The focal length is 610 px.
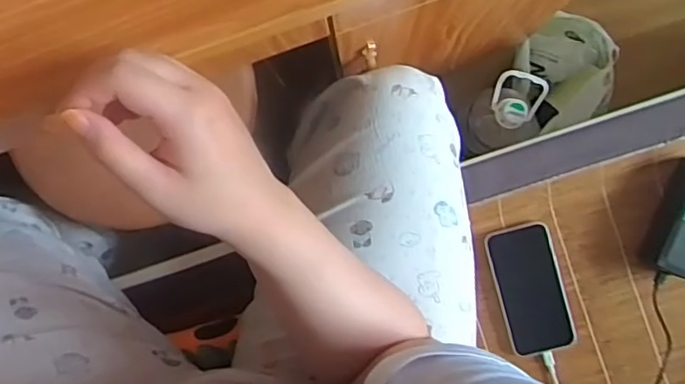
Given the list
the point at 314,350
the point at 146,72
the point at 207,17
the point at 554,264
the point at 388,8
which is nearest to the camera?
the point at 146,72

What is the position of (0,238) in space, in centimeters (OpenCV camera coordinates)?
(-35.9, 4.9, 63.7)

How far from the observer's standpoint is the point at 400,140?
578 mm

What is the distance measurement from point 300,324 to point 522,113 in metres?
0.457

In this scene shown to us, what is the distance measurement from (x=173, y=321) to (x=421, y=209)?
32.4 cm

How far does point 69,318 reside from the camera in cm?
60.1

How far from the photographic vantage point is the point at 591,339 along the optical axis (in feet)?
2.183

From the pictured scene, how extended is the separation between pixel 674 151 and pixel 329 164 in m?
0.376

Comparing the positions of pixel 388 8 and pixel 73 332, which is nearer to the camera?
pixel 388 8

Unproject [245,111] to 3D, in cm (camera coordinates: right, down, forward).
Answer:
(-10.7, -8.9, 67.2)

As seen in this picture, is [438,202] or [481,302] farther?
[481,302]

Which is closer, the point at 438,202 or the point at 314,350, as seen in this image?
the point at 314,350

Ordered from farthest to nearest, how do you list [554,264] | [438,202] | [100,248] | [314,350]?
[100,248]
[554,264]
[438,202]
[314,350]

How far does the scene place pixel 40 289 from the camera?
0.613m

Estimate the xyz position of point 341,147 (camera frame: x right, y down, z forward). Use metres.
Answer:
(-0.001, -0.044, 0.593)

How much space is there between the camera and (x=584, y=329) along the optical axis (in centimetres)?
66.7

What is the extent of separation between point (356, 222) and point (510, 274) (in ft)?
0.702

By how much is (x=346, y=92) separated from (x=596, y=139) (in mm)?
306

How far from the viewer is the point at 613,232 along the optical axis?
0.658 meters

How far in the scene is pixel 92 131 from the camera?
32.1 centimetres

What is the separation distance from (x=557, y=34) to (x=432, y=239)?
20.16 inches

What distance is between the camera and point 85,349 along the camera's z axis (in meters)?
0.588

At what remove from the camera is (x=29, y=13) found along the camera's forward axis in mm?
367
